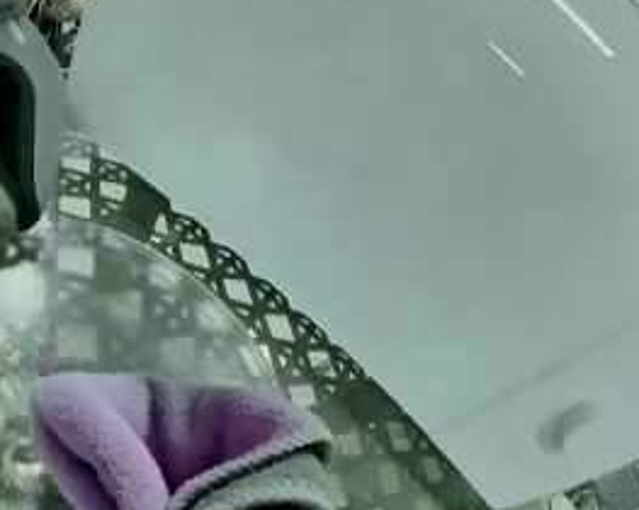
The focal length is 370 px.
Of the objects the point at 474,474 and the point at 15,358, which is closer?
the point at 15,358

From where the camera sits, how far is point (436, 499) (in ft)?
0.84

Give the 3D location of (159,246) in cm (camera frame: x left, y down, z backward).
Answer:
(11.0, -1.0, -24.7)

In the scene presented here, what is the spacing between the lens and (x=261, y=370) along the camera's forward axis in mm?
225

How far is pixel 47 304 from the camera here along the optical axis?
15.5 centimetres

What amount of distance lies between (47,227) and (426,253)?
0.732ft

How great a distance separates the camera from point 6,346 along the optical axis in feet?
0.41

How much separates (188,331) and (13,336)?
0.10m

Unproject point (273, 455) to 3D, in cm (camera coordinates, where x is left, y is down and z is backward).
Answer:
(1.0, 5.3, -8.9)

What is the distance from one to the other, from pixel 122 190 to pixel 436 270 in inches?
8.84

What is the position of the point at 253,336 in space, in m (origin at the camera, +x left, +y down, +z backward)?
(0.043, 0.054, -0.246)

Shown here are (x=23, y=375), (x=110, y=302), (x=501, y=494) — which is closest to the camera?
(x=23, y=375)

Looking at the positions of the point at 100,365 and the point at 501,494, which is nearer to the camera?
the point at 100,365

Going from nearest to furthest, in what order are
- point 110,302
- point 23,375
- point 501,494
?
point 23,375 < point 110,302 < point 501,494

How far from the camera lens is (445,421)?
0.24 meters

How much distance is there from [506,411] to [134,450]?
226 mm

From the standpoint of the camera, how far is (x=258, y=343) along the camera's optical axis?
0.24 meters

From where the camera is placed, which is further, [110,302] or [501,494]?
[501,494]

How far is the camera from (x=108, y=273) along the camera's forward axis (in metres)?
0.20

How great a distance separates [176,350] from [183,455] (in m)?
0.10

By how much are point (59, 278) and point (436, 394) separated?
244 mm

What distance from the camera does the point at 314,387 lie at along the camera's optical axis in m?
0.25

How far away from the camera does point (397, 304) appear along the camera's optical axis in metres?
0.23
